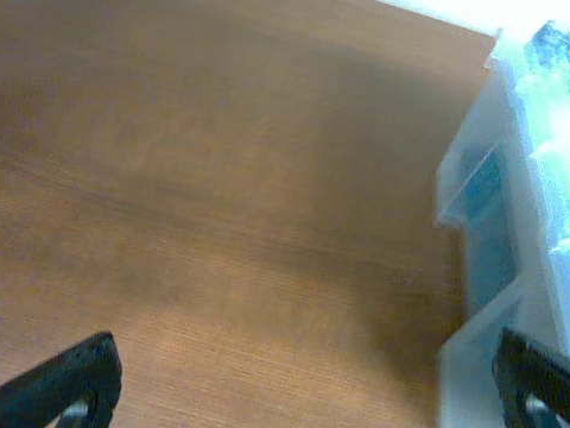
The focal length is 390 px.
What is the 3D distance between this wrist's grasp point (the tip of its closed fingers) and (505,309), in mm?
141

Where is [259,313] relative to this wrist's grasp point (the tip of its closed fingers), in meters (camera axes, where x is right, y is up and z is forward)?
(-0.021, -0.029, 0.152)

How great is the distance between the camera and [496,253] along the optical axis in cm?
24.2

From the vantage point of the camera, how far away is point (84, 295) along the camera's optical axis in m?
0.240

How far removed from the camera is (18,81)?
32.8 cm

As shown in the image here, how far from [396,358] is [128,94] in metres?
0.297

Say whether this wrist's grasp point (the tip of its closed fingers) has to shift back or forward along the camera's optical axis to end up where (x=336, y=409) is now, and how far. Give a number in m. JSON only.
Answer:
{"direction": "forward", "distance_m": 0.127}

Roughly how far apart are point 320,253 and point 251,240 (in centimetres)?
5.0

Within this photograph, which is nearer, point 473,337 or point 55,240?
point 473,337

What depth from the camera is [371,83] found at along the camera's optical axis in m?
0.390

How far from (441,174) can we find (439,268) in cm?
9.3

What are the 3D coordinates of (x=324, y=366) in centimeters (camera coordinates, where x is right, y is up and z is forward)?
(2.5, -9.3, 23.4)

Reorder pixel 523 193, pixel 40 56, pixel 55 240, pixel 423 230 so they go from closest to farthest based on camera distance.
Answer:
pixel 523 193 → pixel 55 240 → pixel 423 230 → pixel 40 56

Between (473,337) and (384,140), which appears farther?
(384,140)

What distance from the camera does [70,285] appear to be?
0.242m

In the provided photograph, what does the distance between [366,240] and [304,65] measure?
204 mm

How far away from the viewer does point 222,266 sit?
0.856 ft

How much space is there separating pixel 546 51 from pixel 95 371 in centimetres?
27.6

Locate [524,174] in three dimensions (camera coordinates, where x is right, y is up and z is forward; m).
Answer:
(0.115, 0.019, 0.177)

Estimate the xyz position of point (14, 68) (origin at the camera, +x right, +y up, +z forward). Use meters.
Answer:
(-0.225, 0.122, 0.335)

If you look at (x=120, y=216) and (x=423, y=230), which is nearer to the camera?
(x=120, y=216)

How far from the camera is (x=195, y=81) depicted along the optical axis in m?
0.356

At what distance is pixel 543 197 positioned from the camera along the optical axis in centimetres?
15.4

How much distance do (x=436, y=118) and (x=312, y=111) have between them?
126 mm

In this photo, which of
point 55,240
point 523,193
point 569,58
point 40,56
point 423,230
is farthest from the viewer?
point 40,56

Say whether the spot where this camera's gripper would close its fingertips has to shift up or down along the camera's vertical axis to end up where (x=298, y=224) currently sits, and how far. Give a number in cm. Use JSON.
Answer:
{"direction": "up", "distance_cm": 2.7}

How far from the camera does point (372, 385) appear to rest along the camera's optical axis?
0.757 ft
